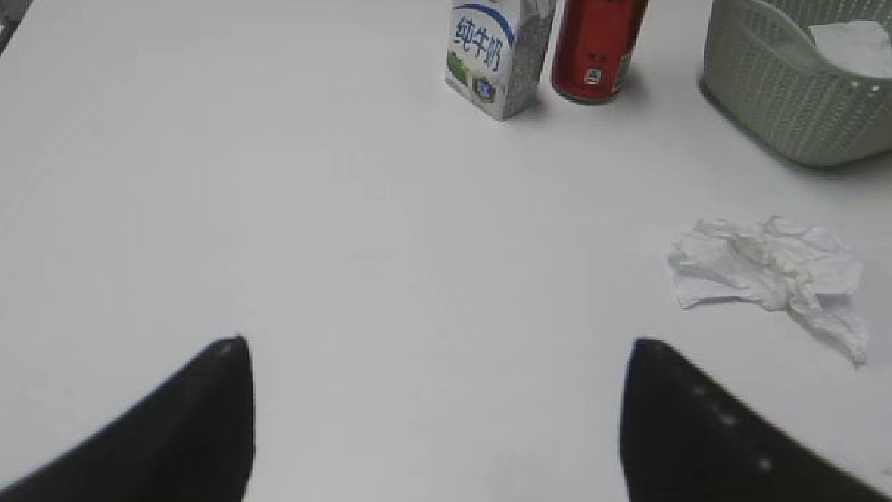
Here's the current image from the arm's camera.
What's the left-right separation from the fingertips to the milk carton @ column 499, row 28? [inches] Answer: Close to 1.8 inches right.
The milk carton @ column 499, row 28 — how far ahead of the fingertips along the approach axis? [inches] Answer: Approximately 14.6 inches.
